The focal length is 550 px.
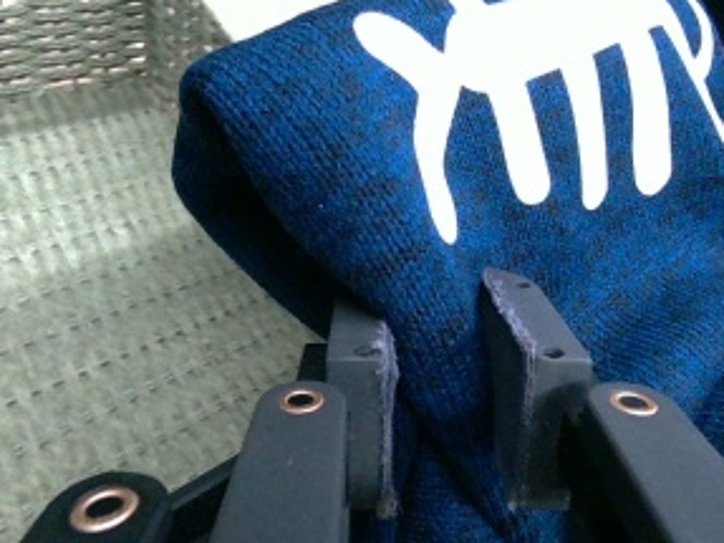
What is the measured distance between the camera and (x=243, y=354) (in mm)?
308

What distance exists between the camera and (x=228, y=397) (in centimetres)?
29.3

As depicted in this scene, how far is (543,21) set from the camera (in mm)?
127

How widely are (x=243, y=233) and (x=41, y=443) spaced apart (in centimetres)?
20.8

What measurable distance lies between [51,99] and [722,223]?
380mm

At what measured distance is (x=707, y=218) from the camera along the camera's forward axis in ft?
0.533

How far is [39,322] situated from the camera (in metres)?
0.286

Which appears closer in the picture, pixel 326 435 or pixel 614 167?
pixel 326 435

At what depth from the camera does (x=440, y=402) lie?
9.3cm

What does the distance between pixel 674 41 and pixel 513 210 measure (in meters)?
0.091

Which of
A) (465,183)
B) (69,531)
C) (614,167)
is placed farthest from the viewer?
(614,167)

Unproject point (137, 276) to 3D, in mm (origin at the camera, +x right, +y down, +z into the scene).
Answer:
(-126, 3, 315)

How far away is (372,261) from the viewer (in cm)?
8.9

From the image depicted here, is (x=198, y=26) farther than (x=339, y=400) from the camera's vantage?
Yes

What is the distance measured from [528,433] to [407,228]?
0.036 m

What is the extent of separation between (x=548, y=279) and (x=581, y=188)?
26 millimetres

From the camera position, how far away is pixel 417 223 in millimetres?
90

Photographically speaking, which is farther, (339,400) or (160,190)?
(160,190)

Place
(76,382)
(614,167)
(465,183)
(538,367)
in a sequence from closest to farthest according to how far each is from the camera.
(538,367) → (465,183) → (614,167) → (76,382)

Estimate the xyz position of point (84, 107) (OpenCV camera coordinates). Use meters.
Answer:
(-0.180, -0.107, 0.365)

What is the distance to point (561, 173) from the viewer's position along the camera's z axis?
0.128 m

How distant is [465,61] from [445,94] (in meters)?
0.011

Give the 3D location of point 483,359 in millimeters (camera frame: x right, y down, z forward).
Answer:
(21, 15, 94)
